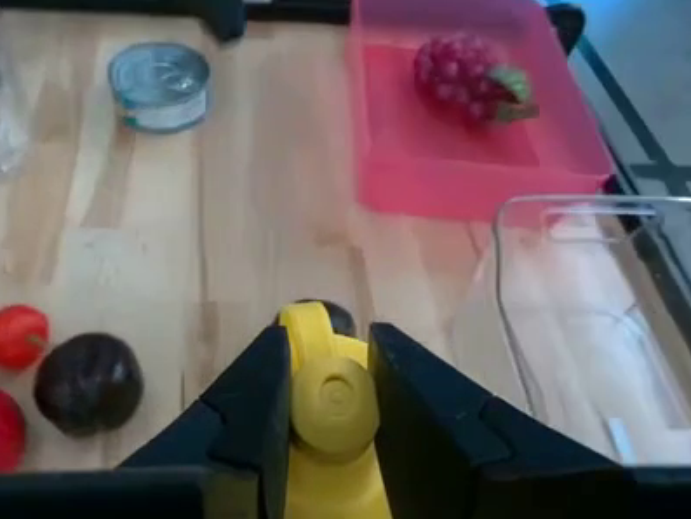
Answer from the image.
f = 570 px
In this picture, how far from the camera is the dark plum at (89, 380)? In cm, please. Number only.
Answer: 28.2
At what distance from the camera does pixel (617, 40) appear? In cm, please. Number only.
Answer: 244.0
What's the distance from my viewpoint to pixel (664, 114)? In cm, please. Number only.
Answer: 216.6
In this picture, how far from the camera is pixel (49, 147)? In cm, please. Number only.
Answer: 43.5
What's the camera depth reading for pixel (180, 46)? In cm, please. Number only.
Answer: 48.8
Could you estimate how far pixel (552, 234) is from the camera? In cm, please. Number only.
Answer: 47.9
